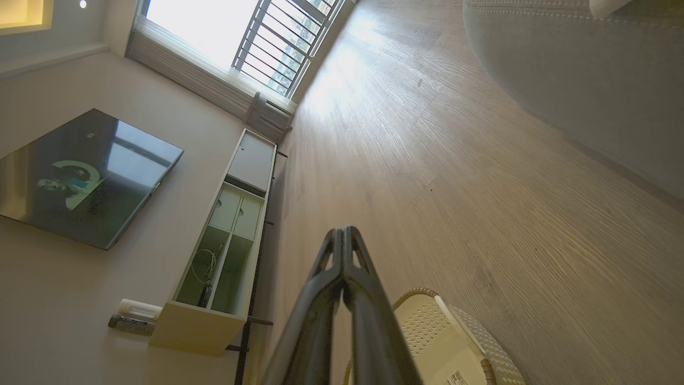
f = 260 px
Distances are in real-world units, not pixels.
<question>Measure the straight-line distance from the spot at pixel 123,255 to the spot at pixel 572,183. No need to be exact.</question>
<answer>2.0 m</answer>
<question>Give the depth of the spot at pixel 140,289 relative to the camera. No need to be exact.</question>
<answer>1.4 m</answer>
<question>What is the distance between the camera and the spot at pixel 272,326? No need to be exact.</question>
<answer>1.4 m</answer>
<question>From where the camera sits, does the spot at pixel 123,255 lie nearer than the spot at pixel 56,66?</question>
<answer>yep</answer>
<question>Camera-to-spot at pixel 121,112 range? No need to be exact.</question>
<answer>2.3 m</answer>
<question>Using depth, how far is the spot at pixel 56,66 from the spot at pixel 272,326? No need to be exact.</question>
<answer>3.0 m</answer>
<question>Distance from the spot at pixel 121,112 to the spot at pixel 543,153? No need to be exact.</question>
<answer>3.0 m</answer>
